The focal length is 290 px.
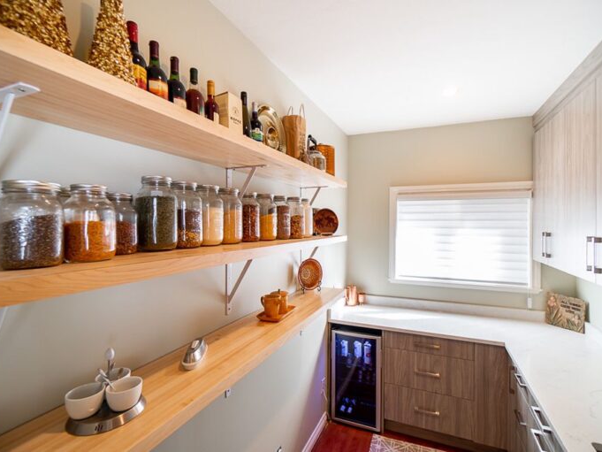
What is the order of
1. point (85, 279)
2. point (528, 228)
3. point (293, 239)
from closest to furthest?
point (85, 279)
point (293, 239)
point (528, 228)

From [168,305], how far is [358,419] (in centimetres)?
219

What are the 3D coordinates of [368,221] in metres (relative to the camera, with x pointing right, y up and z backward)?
(0.75, 0.05, -3.16)

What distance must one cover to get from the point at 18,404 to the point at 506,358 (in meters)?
2.61

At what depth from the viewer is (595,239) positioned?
4.67 ft

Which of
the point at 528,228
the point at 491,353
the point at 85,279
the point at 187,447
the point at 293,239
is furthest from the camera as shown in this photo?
the point at 528,228

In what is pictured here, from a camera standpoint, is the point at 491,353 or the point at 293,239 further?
the point at 491,353

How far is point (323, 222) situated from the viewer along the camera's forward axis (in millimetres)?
2131

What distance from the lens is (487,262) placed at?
2665 millimetres

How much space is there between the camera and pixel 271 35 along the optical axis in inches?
61.1

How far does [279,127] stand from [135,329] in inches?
50.5

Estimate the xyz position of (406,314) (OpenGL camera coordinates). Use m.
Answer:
(1.01, -0.85, -2.72)

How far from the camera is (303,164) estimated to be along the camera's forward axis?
58.2 inches

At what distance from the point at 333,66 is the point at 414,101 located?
859 mm

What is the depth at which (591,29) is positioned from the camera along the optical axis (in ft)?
4.65

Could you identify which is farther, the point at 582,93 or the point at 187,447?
the point at 582,93

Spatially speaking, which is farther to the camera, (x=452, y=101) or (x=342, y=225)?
(x=342, y=225)

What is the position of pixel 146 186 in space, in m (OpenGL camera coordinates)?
(-0.49, 0.13, -0.94)

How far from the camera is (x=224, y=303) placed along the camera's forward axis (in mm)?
1409

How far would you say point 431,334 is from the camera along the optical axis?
2236 mm

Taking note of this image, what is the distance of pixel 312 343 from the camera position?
2.31m

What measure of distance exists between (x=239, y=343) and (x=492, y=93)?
2467 millimetres

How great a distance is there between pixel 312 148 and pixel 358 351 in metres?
1.78
